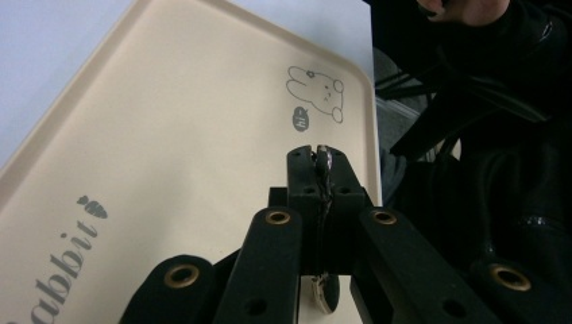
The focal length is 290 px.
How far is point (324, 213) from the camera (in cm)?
8.3
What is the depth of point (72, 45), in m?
0.233
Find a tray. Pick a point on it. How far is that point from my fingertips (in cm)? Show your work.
Where the fingertips would meet: pixel (310, 181), depth ≈ 11.4 cm
Tray: pixel (142, 172), depth ≈ 20.7 cm
Ahead = object depth - fingertip depth = 20.7 - 11.4 = 9.3 cm
Right of the fingertips ≈ -11.2 cm
Down from the fingertips ≈ -0.1 cm
Total distance = √(ahead² + right² + down²) = √(9.3² + (-11.2)² + (-0.1)²) = 14.6 cm
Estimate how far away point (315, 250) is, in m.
0.085
